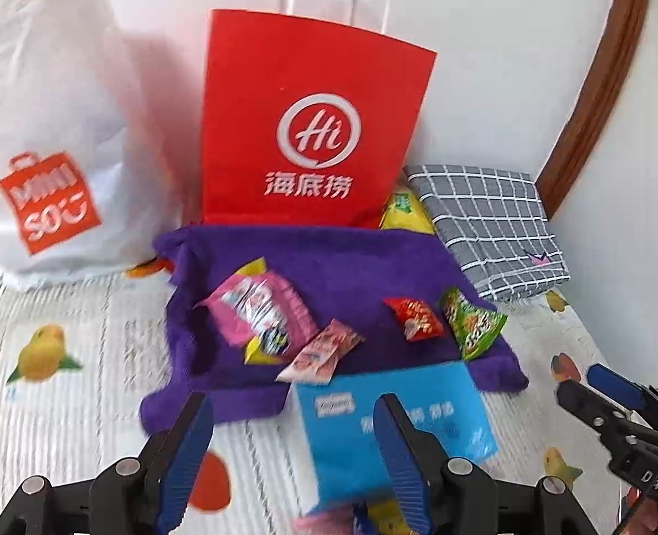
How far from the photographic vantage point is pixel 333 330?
0.307m

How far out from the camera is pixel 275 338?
248 mm

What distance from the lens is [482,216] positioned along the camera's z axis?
1.700 feet

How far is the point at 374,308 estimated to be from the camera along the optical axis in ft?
1.217

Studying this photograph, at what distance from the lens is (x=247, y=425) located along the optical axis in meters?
0.242

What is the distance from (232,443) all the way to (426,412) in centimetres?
14.8

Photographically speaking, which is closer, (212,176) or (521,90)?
(212,176)

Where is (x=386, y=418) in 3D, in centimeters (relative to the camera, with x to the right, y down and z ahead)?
(1.9, 4.7, 10.0)

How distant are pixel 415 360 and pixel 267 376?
15.4 centimetres

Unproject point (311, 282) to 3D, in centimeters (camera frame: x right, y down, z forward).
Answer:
(-1.9, 1.6, 38.0)

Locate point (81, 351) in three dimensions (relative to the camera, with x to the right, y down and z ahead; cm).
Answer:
(-22.3, 7.0, 24.2)

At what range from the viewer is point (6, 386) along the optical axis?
189 millimetres

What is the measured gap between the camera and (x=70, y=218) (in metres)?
0.244

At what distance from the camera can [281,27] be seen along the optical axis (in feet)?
0.790

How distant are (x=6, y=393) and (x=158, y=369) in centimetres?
15.8

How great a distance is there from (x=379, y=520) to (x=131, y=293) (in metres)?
0.309

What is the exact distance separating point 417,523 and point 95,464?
0.791ft

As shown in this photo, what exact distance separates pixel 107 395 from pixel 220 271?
0.589 feet

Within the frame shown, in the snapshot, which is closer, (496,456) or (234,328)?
(234,328)

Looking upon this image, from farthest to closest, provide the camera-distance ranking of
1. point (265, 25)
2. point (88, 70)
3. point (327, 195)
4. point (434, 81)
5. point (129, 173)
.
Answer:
point (434, 81)
point (327, 195)
point (129, 173)
point (265, 25)
point (88, 70)

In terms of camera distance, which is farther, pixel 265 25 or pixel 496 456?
pixel 496 456

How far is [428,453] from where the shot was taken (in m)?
0.077

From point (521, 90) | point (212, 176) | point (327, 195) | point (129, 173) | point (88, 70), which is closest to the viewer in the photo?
point (88, 70)
